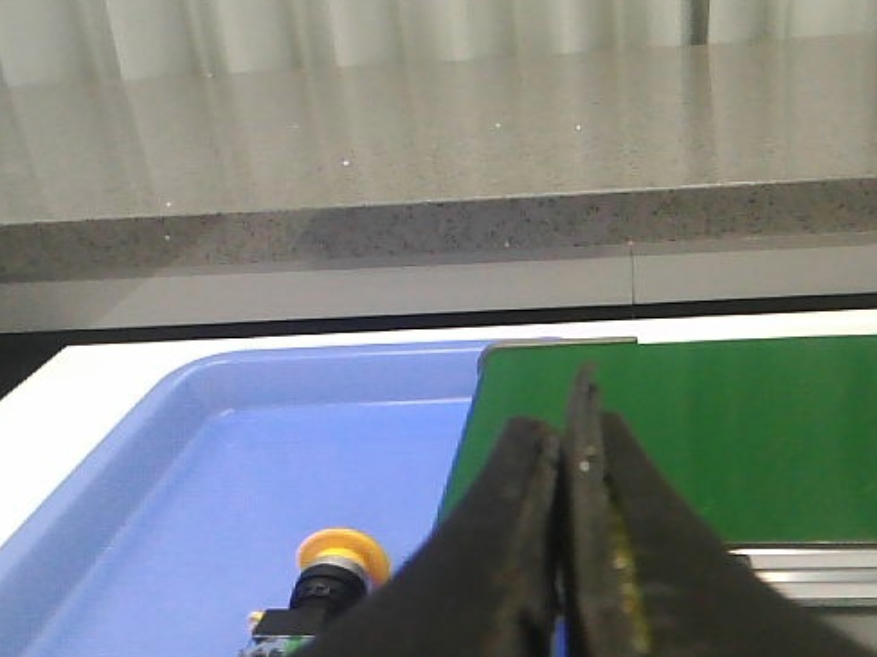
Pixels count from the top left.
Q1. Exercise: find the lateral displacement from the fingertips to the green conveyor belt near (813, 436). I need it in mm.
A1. right by 103

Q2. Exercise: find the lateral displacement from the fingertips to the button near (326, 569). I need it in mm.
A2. left by 89

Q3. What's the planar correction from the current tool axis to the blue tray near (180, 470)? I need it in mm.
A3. left by 197, down by 193

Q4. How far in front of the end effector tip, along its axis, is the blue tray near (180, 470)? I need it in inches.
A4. 12.3

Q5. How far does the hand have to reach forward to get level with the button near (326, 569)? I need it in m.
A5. 0.192

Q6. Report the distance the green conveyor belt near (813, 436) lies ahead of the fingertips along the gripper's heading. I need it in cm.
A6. 20.9

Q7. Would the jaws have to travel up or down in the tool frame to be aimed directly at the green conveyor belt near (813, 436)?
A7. down

